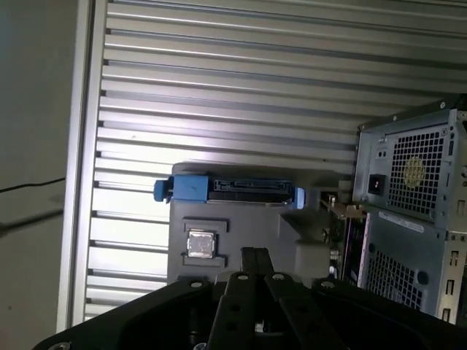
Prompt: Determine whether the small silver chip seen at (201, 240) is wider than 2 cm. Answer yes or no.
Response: yes

